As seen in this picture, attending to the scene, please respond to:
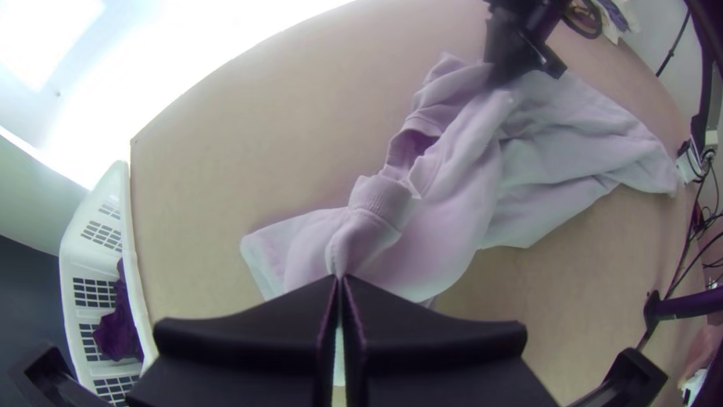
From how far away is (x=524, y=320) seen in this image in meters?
0.216

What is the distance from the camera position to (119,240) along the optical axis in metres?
0.490

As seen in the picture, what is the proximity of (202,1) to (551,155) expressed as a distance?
750mm

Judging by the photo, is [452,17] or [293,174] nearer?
[293,174]

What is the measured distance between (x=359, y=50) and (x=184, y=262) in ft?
1.297

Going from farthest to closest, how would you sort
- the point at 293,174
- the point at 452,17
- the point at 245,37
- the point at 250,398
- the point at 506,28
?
the point at 245,37
the point at 452,17
the point at 293,174
the point at 506,28
the point at 250,398

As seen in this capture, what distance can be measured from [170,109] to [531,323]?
649mm

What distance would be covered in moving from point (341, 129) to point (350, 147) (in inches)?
1.14

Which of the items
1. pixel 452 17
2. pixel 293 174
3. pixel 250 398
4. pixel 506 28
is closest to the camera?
pixel 250 398

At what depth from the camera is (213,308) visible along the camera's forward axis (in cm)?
26.0

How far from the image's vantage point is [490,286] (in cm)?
23.4

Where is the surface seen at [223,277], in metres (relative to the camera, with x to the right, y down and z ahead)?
(-0.157, 0.085, 0.272)

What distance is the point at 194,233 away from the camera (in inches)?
11.72

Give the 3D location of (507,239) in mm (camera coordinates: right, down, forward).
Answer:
(143, 34, 234)

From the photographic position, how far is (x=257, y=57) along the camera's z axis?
15.95 inches

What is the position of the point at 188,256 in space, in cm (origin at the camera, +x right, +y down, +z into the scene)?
(-21.8, 6.7, 28.7)

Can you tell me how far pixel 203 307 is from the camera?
0.859 ft

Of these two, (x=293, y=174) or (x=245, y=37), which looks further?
(x=245, y=37)

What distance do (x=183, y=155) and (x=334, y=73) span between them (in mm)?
264

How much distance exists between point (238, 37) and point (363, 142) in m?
0.550

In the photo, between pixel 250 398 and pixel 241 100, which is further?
pixel 241 100

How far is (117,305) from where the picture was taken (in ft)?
1.455

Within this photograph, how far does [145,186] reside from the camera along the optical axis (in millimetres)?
345
